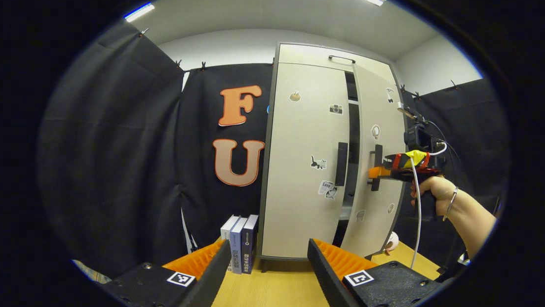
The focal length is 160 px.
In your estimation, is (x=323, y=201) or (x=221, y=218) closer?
(x=323, y=201)

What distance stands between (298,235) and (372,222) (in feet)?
0.860

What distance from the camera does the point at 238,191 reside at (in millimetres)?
937

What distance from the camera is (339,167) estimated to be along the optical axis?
1.452ft

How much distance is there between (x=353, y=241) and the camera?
0.379 metres

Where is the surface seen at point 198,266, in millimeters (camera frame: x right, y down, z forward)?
(-56, 96, 80)

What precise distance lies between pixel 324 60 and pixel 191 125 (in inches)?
35.68

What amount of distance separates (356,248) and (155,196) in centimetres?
105.6

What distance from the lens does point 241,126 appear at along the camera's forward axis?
954 millimetres

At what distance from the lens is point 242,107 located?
0.961 m

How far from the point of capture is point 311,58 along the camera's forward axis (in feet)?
1.682

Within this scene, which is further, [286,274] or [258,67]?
[258,67]

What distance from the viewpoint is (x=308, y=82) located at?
0.505 m

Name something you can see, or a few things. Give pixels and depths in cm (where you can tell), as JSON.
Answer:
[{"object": "tall beige shoe cabinet", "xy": [301, 157], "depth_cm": 48.5}, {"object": "wooden table", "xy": [272, 291]}]

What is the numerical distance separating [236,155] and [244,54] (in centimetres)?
98.3

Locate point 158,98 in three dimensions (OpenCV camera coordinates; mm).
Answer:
(-712, -416, 751)

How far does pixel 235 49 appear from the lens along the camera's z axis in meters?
1.091
